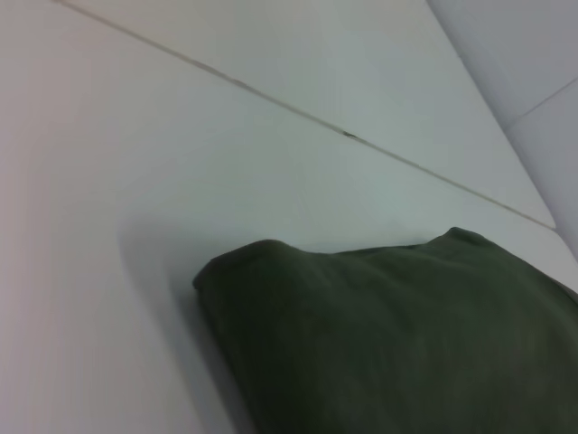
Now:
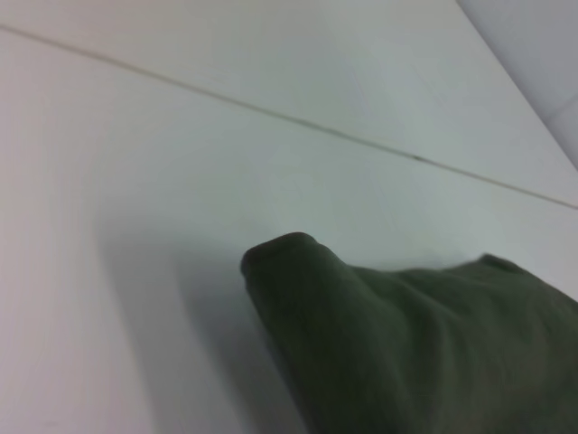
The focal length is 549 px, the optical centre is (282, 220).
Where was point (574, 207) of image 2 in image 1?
[524, 216]
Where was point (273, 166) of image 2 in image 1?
[141, 104]
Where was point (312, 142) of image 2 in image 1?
[210, 89]
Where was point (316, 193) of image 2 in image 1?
[200, 146]
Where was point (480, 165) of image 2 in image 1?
[424, 156]
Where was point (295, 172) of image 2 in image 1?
[175, 117]
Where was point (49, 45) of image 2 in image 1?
out of view
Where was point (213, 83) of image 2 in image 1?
out of view
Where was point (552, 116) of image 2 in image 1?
[511, 122]
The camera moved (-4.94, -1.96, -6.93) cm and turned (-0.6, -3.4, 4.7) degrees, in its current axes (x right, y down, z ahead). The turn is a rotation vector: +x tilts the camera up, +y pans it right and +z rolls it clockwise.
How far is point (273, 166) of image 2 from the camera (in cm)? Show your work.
In image 1: (141, 104)
Lens distortion: small
With the camera's turn undone = (141, 104) rotated by (0.6, 3.4, -4.7) degrees = (166, 110)
Disparity in x = 166 - 273 = -107 px
Pixels from centre = 166 - 282 = -116 px
Depth = (focal length * move right - pixels from centre * move ahead) / disparity = (549 * (-4.94) - (-116) * (-6.93)) / (-107) = (-2712.06 - 803.88) / (-107) = -3515.94 / (-107) = 32.9 cm
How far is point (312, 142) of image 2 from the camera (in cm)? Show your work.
In image 1: (210, 89)
Lens distortion: small
With the camera's turn undone = (210, 89) rotated by (0.6, 3.4, -4.7) degrees = (232, 89)
Disparity in x = 232 - 312 = -80 px
Pixels from centre = 232 - 282 = -50 px
Depth = (focal length * move right - pixels from centre * move ahead) / disparity = (549 * (-4.94) - (-50) * (-6.93)) / (-80) = (-2712.06 - 346.5) / (-80) = -3058.56 / (-80) = 38.2 cm
